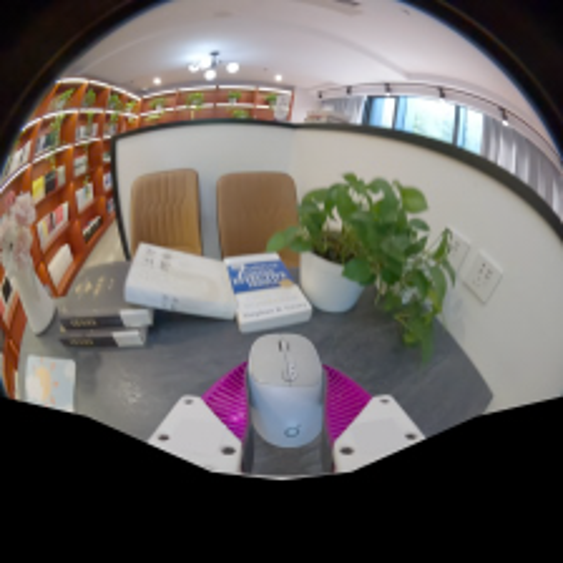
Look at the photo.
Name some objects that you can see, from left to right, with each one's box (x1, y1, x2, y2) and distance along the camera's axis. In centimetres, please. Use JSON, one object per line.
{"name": "white book", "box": [126, 244, 236, 319], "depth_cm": 35.0}
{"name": "brown chair", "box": [131, 168, 201, 256], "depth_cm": 102.3}
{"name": "brown chair", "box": [216, 171, 299, 266], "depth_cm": 96.2}
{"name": "white book", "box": [224, 254, 312, 334], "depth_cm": 43.3}
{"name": "green potted plant", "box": [266, 173, 455, 359], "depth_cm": 37.8}
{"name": "white flower vase", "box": [299, 251, 364, 312], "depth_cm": 41.6}
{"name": "gray curtain", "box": [322, 96, 367, 123], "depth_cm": 268.1}
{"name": "white wall socket", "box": [447, 229, 470, 271], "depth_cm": 39.5}

